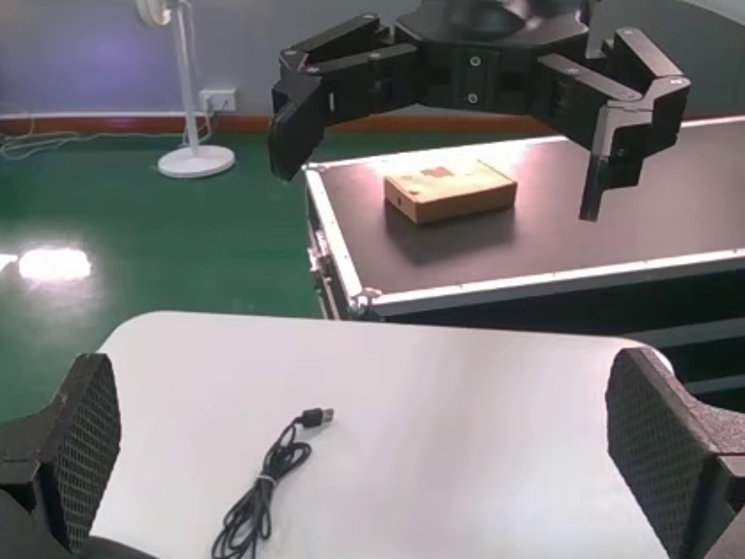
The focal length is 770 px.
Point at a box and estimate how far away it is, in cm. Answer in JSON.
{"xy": [449, 192], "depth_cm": 164.8}
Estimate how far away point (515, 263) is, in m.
1.474
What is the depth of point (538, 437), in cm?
68.0
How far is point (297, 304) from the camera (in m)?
2.579
